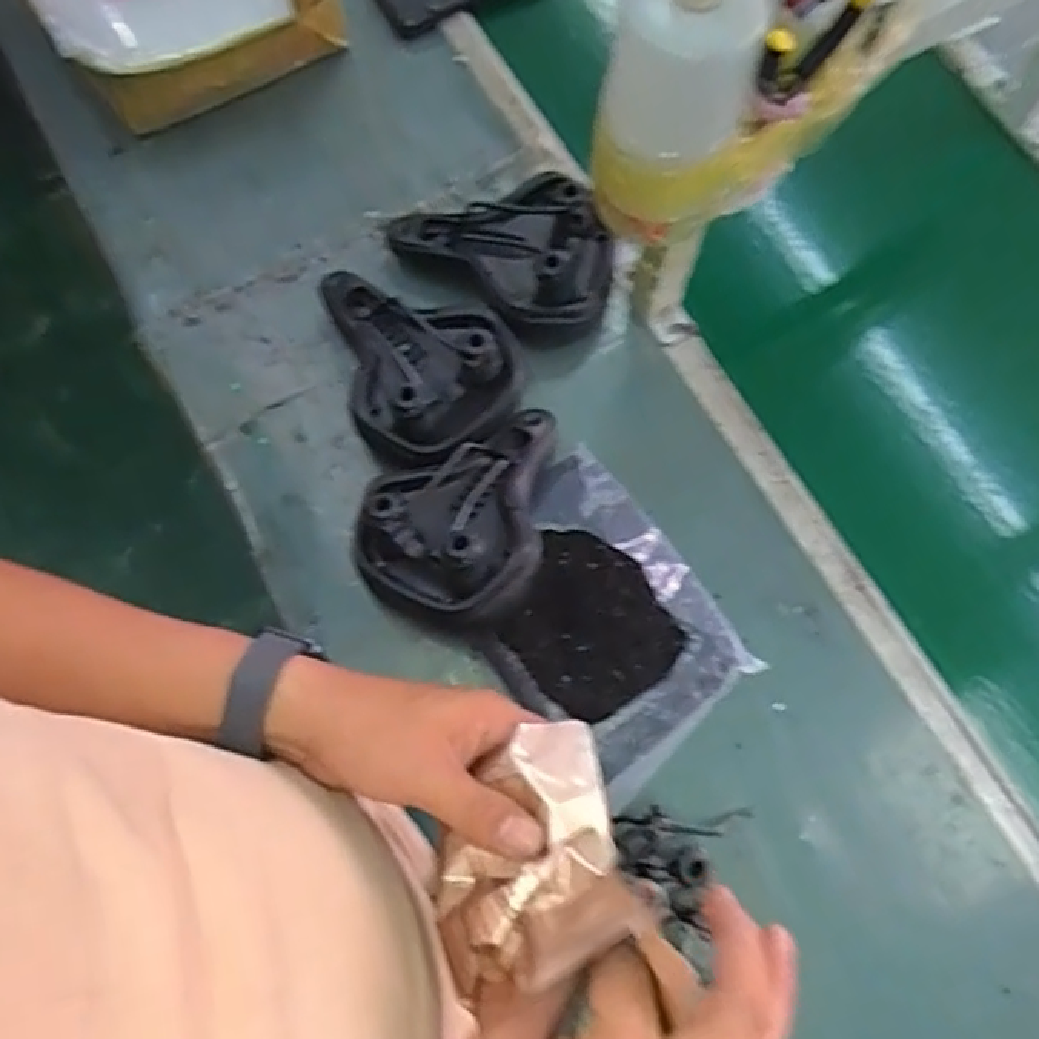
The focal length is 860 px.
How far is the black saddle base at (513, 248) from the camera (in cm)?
94.6
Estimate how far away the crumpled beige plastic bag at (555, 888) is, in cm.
39.5
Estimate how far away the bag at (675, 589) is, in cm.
85.6
